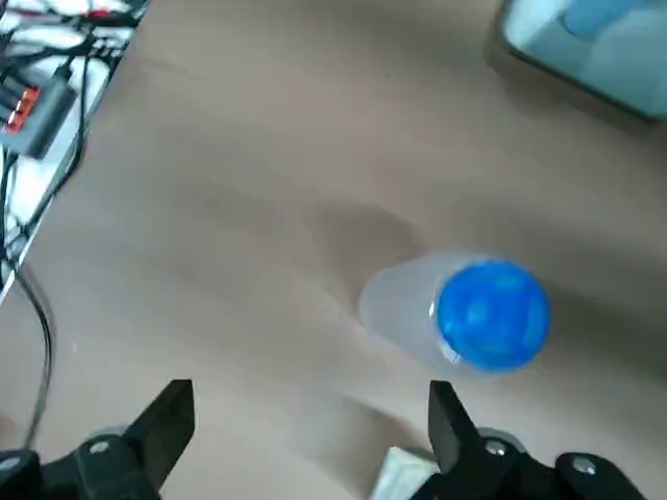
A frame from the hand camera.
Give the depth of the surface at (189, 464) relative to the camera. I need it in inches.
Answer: 17.1 in
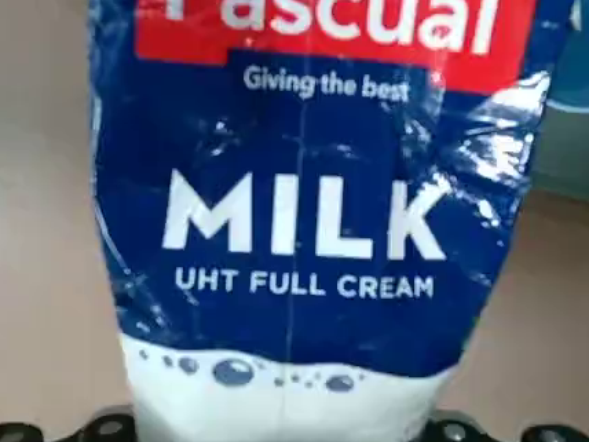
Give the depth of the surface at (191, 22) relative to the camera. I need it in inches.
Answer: 2.7 in
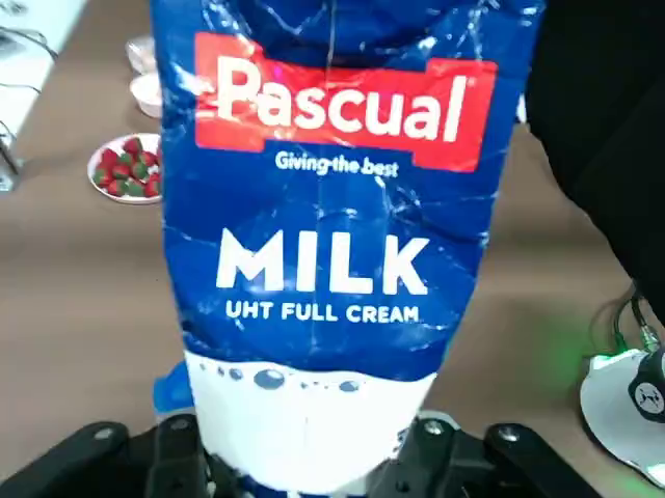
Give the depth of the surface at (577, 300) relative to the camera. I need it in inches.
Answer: 29.3 in
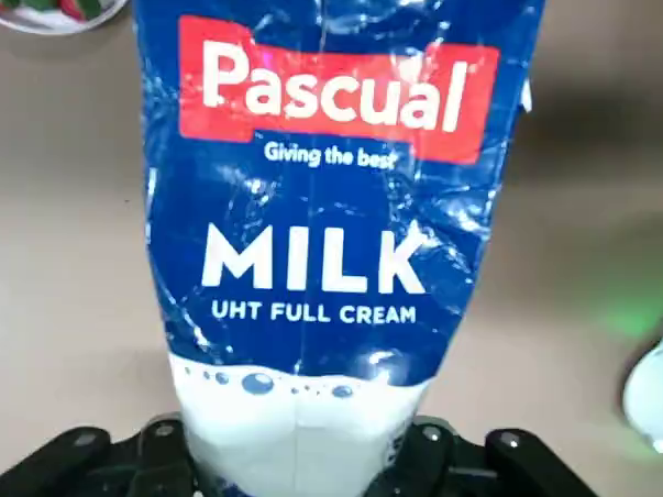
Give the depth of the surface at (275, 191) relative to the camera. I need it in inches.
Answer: 3.0 in
